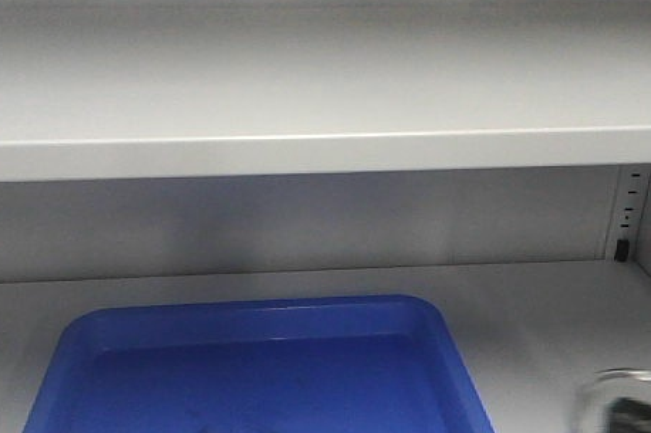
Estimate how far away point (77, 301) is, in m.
0.704
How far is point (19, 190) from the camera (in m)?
0.709
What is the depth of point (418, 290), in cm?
72.3
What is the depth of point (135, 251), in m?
0.743
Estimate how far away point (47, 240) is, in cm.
73.4
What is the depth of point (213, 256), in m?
0.758
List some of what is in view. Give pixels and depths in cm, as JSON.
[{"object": "black lower shelf clip", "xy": [623, 244], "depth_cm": 77.9}]
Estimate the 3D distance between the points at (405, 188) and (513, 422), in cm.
27.8
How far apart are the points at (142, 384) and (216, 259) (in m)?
0.199
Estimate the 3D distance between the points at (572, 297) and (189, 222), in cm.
40.4
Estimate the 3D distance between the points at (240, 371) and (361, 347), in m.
0.110
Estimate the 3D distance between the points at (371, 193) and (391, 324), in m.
0.161
